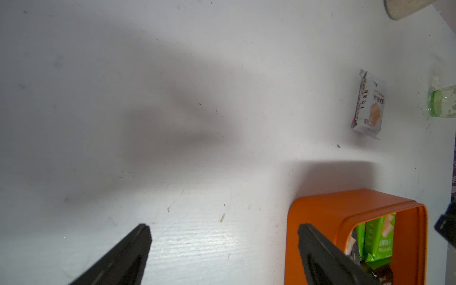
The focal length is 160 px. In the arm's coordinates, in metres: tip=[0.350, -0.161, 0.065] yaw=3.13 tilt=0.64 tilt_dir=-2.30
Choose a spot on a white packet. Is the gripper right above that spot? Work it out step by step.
White packet: pixel (366, 124)
Spot straight below the gripper: (199, 200)
Error right in the picture: about 0.238 m
Error up in the picture: about 0.070 m
Picture right, in the arm's axes = (cos(yaw), sin(yaw)) = (cos(3.13), sin(3.13)) = (-1.000, 0.012)
Picture up, in the arm's axes = (-sin(yaw), cos(yaw)) = (-0.012, -1.000)
Move = error right * picture right + error up * picture up = 0.238 * (-1.000, 0.012) + 0.070 * (-0.012, -1.000) = (-0.239, -0.067) m
Target = tip + move = (0.350, -0.161) + (-0.239, -0.067) = (0.111, -0.228) m
Distance to move = sqrt((-0.239)^2 + (-0.067)^2) = 0.248 m
Lined up (within 0.02 m)? 0.248 >= 0.02, so no
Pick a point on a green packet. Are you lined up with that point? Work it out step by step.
Green packet: pixel (380, 227)
Spot straight below the gripper: (199, 200)
Error right in the picture: about 0.234 m
Error up in the picture: about -0.059 m
Picture right, in the arm's axes = (cos(yaw), sin(yaw)) = (cos(3.13), sin(3.13)) = (-1.000, 0.012)
Picture up, in the arm's axes = (-sin(yaw), cos(yaw)) = (-0.012, -1.000)
Move = error right * picture right + error up * picture up = 0.234 * (-1.000, 0.012) + (-0.059) * (-0.012, -1.000) = (-0.233, 0.062) m
Target = tip + move = (0.350, -0.161) + (-0.233, 0.062) = (0.117, -0.099) m
Distance to move = sqrt((-0.233)^2 + 0.062^2) = 0.241 m
Lined up (within 0.02 m)? 0.241 >= 0.02, so no
